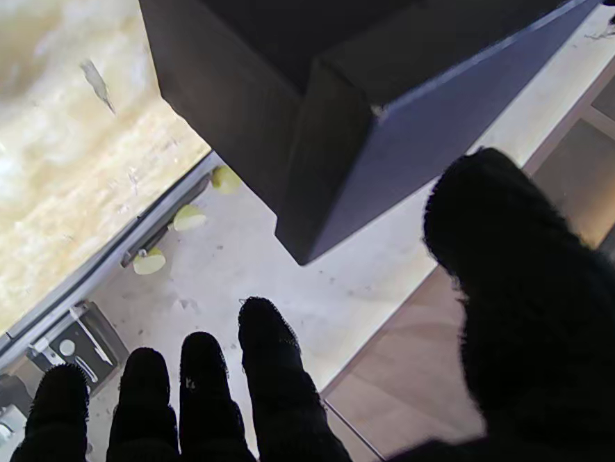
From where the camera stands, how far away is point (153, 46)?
23.0 cm

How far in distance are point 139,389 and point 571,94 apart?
77.8 cm

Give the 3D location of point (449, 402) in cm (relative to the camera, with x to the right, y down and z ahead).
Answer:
(16.2, 20.0, 47.4)

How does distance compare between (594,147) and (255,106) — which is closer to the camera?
(255,106)

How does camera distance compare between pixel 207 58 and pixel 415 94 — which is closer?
pixel 415 94

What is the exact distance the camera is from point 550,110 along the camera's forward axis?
664mm

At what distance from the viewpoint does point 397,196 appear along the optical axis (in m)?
0.259

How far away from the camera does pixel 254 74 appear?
0.546ft

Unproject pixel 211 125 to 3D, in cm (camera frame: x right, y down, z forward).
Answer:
(-6.6, -7.3, 25.5)

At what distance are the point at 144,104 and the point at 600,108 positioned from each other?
2.336 ft

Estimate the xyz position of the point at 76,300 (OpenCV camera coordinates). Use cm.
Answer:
(-32.9, 10.0, 49.2)

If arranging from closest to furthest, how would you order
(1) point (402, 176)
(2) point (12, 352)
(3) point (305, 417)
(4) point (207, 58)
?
(3) point (305, 417)
(4) point (207, 58)
(1) point (402, 176)
(2) point (12, 352)

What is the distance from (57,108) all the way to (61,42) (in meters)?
0.045

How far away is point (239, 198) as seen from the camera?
0.544 metres

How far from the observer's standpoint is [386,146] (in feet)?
0.545

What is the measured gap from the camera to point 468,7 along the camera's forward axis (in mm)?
165

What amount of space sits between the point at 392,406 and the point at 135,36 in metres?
0.459

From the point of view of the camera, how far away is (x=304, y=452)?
0.098m

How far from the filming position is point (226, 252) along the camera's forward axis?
0.518 metres

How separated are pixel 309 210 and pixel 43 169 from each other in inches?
7.40

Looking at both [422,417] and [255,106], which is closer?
[255,106]

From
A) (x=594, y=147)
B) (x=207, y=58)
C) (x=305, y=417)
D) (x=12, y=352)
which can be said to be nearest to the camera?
(x=305, y=417)

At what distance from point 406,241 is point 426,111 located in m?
0.373
